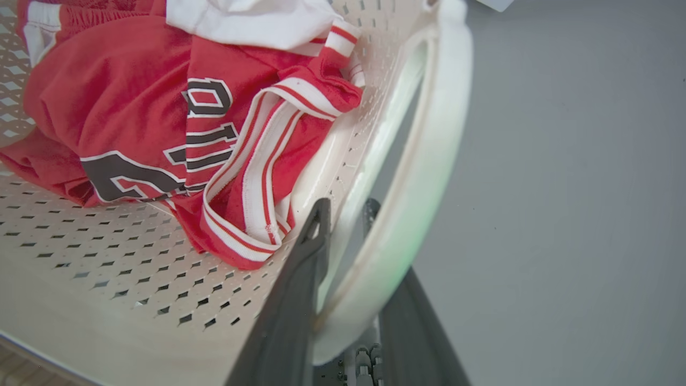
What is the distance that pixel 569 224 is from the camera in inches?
12.45

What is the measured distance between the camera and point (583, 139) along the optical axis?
12.44 inches

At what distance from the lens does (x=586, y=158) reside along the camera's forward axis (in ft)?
1.036

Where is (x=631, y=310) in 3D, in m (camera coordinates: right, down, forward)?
(0.368, 0.151, 0.311)

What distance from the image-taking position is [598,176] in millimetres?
316

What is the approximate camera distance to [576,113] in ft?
1.032

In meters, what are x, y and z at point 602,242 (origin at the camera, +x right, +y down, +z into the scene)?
(0.326, 0.064, 0.315)

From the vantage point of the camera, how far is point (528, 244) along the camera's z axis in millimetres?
318

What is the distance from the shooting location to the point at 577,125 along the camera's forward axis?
315 mm

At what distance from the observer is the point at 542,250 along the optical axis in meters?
0.318

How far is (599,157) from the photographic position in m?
0.316

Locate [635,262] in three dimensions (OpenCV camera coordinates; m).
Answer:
(0.374, 0.091, 0.314)
